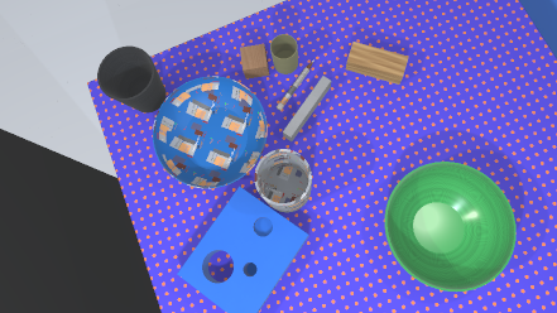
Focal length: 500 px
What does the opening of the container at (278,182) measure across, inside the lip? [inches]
2.8
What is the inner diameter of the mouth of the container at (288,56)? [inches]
1.6
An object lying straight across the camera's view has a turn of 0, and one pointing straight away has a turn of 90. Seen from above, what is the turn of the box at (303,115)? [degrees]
55
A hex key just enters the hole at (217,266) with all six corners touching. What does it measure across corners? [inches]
1.8
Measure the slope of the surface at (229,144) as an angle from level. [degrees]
0
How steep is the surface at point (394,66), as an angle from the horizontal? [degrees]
1
